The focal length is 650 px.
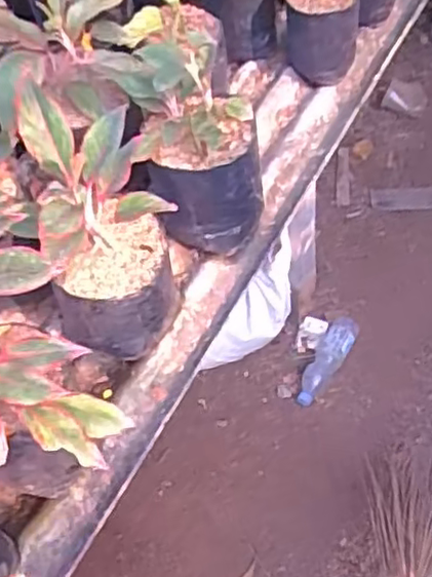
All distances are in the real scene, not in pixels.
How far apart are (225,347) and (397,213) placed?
57.4 centimetres

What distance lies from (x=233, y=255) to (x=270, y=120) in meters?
0.264

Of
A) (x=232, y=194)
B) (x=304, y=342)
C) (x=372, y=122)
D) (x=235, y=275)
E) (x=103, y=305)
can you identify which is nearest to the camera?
(x=103, y=305)

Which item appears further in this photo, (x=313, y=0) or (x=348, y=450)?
(x=348, y=450)

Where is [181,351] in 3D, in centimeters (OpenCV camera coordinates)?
(-4.8, 9.1, 93.0)

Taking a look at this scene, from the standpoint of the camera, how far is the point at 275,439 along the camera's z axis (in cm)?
138.8

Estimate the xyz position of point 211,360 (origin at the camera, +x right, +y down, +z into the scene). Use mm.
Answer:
(-8, 155, 1384)

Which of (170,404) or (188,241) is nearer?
(170,404)

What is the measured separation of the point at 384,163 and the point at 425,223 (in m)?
0.192

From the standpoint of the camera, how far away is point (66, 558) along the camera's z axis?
79.8cm

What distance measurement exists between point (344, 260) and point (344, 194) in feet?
0.564

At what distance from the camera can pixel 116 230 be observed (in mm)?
834

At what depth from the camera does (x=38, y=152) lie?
0.732 metres

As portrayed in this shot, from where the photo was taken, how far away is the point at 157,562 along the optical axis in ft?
4.252

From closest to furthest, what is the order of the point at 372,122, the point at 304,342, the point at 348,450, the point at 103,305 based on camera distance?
the point at 103,305, the point at 348,450, the point at 304,342, the point at 372,122

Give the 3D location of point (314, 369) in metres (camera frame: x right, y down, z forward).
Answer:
(0.218, 0.177, 1.411)

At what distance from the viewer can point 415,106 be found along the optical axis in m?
1.729

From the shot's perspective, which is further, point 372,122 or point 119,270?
point 372,122

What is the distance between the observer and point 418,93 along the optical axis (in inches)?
68.38

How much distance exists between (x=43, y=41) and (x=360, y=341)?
2.902ft

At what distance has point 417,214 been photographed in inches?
62.52

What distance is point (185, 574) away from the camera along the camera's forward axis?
1.269m

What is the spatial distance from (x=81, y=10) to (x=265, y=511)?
37.27 inches
